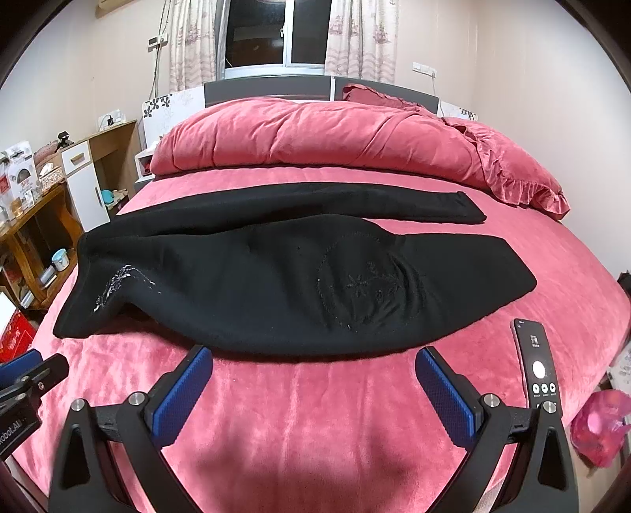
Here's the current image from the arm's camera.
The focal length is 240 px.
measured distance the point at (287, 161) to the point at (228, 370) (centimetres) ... 60.5
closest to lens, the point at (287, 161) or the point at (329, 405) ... point at (329, 405)
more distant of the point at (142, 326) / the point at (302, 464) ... point at (142, 326)
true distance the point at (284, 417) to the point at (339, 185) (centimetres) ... 41.9
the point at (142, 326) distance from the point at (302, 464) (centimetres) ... 24.0
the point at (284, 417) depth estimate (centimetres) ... 18.7
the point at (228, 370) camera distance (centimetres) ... 21.9
